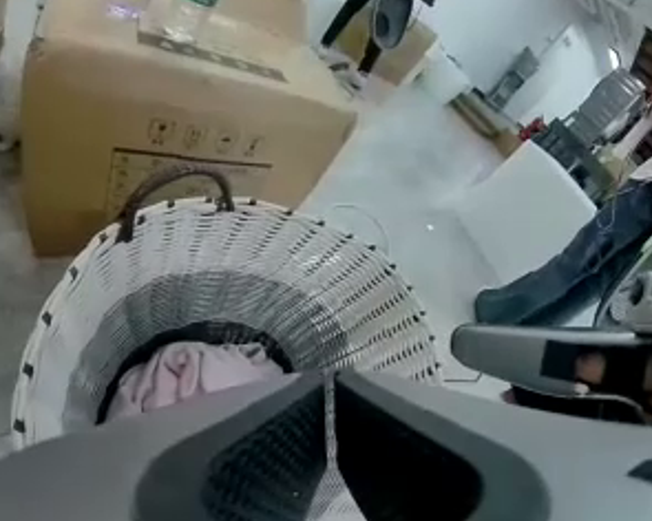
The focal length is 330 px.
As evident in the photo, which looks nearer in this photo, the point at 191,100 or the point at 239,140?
the point at 191,100

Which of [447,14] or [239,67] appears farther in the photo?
[447,14]

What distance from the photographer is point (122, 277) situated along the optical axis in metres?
0.320

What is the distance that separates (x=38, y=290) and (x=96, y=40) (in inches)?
17.95

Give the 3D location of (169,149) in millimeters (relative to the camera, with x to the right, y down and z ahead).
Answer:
(-237, -163, 453)

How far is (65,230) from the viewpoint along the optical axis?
495 millimetres

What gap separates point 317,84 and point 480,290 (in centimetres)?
123.8

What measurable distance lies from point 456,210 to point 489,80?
12.183 ft

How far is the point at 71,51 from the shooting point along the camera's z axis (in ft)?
0.905

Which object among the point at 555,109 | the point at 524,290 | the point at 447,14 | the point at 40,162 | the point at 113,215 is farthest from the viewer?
the point at 555,109

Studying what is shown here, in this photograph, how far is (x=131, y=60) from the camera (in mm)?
326

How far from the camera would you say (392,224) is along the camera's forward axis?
1.341 m

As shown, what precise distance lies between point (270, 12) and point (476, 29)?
13.288ft

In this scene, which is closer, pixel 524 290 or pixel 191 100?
pixel 191 100

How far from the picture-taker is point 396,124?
214.6cm

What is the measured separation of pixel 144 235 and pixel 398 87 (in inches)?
128.88

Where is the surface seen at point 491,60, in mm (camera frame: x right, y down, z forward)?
(2345, -2726, 3839)

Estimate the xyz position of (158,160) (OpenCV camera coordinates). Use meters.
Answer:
(-0.258, -0.148, 0.460)

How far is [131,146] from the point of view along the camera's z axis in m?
0.419

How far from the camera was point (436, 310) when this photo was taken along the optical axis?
118.2 centimetres

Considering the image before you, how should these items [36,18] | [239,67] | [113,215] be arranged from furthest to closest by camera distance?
[113,215] → [239,67] → [36,18]

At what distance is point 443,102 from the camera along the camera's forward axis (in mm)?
3635

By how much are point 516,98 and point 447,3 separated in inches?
85.19
